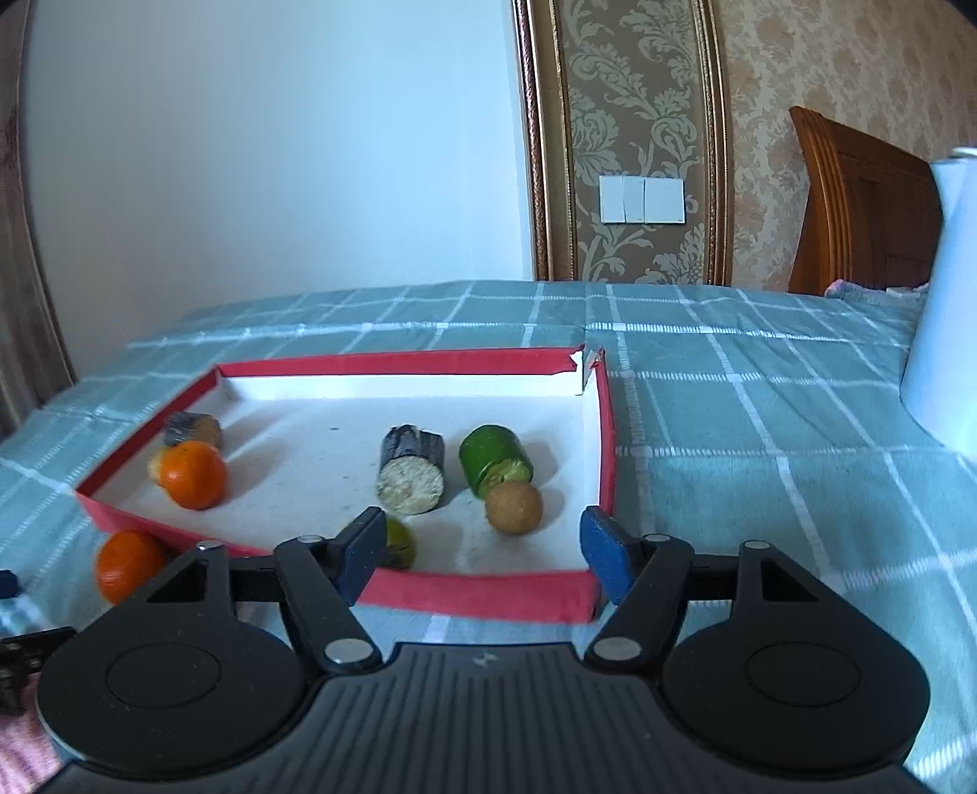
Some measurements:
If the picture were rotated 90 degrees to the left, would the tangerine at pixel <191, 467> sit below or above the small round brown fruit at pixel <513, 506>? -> below
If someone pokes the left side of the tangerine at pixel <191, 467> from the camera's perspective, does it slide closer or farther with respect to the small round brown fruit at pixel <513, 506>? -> closer
